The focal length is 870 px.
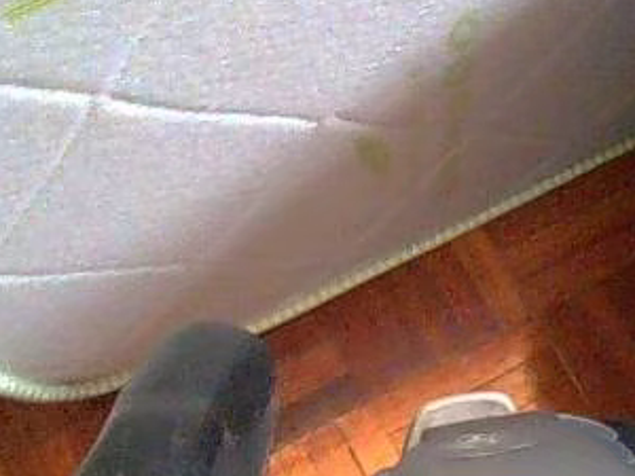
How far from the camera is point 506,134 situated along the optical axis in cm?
50.0

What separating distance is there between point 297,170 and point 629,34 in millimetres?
192

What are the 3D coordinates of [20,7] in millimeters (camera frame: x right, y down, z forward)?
(-82, -63, 256)

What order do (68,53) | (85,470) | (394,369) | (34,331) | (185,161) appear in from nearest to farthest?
1. (85,470)
2. (68,53)
3. (185,161)
4. (34,331)
5. (394,369)

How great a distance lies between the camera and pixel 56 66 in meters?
0.282

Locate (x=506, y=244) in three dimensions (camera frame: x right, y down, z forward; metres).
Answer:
(0.134, 0.004, 0.603)

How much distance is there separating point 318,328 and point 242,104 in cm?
28.6

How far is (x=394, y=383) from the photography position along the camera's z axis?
586 mm

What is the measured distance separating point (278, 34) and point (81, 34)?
0.072 metres

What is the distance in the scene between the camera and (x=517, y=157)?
54.7 cm

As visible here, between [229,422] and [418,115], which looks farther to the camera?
[418,115]

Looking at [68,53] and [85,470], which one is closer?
[85,470]

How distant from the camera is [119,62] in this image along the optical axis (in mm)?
293

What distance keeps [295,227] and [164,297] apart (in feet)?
0.261

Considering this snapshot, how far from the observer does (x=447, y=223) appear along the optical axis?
0.592 m

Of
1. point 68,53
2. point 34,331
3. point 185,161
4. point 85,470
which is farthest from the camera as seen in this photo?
point 34,331

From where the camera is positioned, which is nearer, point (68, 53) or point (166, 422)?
point (166, 422)

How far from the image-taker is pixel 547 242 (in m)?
0.600

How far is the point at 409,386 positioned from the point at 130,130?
12.62 inches

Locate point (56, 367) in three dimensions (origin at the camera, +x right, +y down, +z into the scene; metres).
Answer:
(-0.145, 0.073, 0.494)

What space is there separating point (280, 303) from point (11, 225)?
0.839 ft

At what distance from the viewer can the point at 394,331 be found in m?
0.596

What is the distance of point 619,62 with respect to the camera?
480mm
